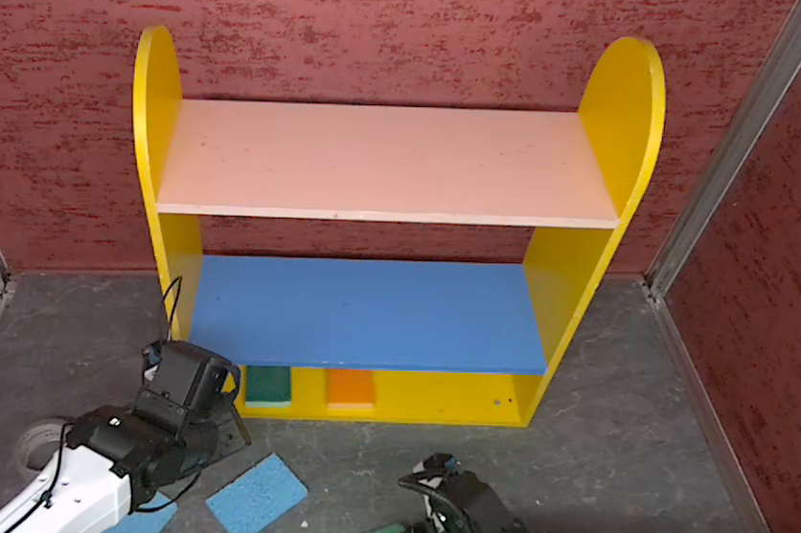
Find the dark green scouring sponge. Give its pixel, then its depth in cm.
(268, 387), 105.6 cm
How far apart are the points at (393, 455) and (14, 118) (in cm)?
75.3
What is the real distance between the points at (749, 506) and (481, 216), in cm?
66.6
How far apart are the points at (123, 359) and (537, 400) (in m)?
0.636
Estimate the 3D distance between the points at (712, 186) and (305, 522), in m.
0.830
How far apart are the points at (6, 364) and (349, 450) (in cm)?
57.3
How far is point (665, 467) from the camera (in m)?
1.004
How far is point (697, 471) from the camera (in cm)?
100.7
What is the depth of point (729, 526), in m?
0.950
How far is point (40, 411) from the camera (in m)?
1.054
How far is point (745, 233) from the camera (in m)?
1.050
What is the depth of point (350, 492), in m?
0.971
